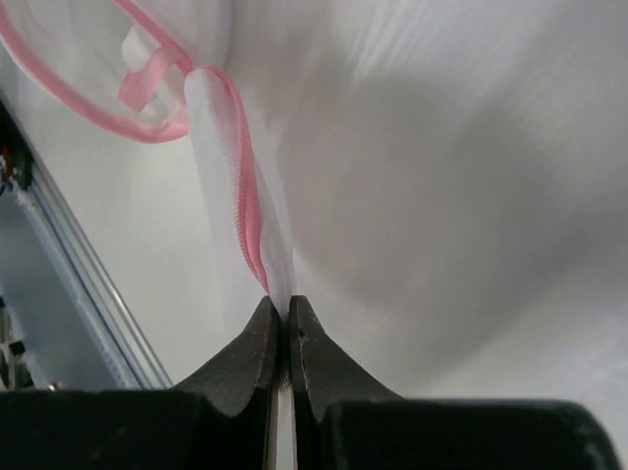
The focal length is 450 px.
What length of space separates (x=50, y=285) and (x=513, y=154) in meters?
0.679

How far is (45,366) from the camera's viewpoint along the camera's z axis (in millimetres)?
790

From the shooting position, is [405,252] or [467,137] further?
[405,252]

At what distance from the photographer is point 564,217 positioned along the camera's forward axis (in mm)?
160

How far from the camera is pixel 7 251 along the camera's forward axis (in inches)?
30.99

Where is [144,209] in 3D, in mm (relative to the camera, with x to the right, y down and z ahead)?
(-150, -22, 393)

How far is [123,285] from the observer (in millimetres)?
467

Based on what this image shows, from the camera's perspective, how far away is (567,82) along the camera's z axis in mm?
153

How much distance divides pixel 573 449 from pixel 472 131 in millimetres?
159

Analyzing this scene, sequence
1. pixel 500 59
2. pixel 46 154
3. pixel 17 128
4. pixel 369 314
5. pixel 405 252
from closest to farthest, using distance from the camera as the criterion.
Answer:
1. pixel 500 59
2. pixel 405 252
3. pixel 369 314
4. pixel 46 154
5. pixel 17 128

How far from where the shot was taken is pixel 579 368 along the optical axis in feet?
0.561

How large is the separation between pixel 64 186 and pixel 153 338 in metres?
0.225

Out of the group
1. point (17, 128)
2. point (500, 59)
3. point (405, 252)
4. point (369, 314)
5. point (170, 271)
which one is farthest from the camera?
point (17, 128)

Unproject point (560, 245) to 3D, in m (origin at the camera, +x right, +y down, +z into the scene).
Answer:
(0.088, 0.004, 0.163)

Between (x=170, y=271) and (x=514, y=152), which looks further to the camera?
(x=170, y=271)

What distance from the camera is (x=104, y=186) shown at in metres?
0.443

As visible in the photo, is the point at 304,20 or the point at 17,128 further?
the point at 17,128

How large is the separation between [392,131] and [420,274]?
6.5 cm

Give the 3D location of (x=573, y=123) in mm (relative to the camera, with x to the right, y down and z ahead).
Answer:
(86, -37, 153)

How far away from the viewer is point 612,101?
0.147 metres

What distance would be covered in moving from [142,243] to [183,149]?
127mm

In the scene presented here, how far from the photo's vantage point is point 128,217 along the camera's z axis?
0.420 m

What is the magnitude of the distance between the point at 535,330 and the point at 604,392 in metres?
0.031
